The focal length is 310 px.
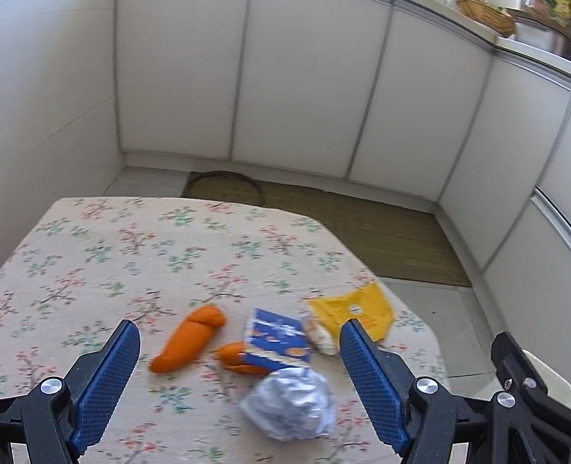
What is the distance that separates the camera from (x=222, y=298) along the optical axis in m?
0.34

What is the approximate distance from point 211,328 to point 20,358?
220 millimetres

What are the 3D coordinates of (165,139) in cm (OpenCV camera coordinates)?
(-39.2, -31.5, 92.7)

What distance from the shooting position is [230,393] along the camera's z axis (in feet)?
0.85

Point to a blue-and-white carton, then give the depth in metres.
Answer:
(276, 337), 0.266 metres

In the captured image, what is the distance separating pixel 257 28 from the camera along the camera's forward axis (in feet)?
2.36

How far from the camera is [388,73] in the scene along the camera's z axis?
2.648 feet

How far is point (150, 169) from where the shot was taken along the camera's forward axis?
101.7 cm

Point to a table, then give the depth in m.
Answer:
(126, 409), 0.217 m

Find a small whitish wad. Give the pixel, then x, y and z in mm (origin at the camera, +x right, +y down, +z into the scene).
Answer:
(318, 335), at (37, 109, 310)

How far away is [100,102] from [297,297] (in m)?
0.81

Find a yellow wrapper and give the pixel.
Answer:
(355, 310)

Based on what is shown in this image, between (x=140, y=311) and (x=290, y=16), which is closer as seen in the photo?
(x=140, y=311)

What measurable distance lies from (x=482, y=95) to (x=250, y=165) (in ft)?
2.89

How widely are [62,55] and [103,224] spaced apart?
0.48 metres

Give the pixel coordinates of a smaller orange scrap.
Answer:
[235, 357]

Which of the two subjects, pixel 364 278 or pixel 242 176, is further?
pixel 242 176

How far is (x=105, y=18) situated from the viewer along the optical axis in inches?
23.49

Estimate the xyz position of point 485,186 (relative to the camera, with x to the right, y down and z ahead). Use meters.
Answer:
(0.655, -0.151, 0.828)

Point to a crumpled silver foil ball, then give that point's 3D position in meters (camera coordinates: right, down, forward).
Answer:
(289, 402), at (0.007, 0.130, 0.209)

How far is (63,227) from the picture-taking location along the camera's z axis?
14.39 inches

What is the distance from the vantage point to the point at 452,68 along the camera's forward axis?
778 millimetres

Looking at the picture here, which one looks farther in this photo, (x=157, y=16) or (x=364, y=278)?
(x=157, y=16)
